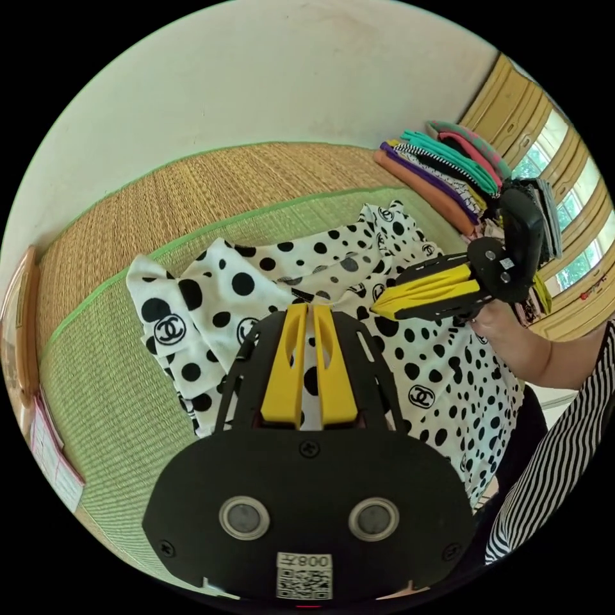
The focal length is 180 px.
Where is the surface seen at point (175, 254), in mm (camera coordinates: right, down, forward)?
(-209, -88, 225)

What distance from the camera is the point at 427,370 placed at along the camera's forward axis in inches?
9.96

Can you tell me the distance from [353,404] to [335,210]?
384mm

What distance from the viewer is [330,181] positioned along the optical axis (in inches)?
15.80

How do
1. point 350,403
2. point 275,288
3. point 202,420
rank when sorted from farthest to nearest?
point 275,288
point 202,420
point 350,403

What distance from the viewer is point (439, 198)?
494mm

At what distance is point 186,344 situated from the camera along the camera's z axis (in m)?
0.172

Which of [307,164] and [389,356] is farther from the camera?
[307,164]

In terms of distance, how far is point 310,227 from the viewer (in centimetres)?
30.9

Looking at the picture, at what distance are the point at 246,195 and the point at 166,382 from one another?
1.163 feet

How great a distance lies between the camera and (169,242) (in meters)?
0.229

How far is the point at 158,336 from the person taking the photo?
16.1 centimetres

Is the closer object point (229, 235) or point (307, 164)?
point (229, 235)

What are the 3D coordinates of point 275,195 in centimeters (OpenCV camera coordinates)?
(-7.2, -24.5, 32.9)

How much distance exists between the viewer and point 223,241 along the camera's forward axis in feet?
0.668

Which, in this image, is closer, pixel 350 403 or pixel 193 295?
pixel 350 403

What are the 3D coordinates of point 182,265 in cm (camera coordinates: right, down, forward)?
(-18.9, -6.9, 22.3)

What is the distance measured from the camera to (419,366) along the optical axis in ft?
0.837

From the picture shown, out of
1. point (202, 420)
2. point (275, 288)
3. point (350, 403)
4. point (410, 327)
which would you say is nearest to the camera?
point (350, 403)

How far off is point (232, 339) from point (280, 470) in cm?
17.1

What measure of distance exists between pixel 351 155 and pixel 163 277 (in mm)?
758

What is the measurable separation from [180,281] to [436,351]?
1.300 ft

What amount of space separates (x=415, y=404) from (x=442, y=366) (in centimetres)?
9.5
